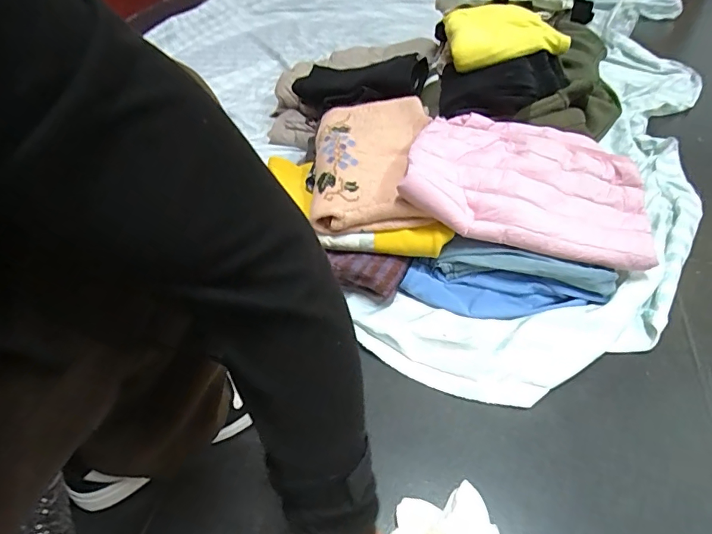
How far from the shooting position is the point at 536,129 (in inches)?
28.68

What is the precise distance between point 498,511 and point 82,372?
43.6 cm

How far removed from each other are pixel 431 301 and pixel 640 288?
11.86 inches

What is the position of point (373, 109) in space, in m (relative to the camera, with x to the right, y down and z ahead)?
(0.032, -0.285, 0.832)

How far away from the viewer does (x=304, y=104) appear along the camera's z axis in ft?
3.353

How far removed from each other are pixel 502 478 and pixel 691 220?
57.6 cm

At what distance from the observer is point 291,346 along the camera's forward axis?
10.58 inches

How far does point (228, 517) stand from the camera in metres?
0.503

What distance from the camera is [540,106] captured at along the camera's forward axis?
2.503ft

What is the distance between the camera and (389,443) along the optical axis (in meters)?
0.562

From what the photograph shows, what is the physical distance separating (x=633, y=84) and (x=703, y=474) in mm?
1074

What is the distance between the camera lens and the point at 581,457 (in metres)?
0.523

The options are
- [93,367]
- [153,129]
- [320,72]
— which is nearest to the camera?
[153,129]

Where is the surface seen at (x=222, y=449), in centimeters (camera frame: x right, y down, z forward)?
(-16.1, 22.2, 56.0)

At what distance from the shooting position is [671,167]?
0.938 meters

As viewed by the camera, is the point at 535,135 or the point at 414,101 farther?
the point at 414,101

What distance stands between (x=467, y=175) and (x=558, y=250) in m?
0.167

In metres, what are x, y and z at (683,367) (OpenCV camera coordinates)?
(0.437, 0.134, 0.616)

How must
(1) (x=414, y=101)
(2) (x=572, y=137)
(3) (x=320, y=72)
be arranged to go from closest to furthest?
(2) (x=572, y=137)
(1) (x=414, y=101)
(3) (x=320, y=72)

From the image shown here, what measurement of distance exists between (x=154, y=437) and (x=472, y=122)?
629 mm

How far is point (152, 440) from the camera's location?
41.8 centimetres

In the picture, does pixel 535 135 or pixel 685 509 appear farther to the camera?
pixel 535 135

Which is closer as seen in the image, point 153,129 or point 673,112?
point 153,129
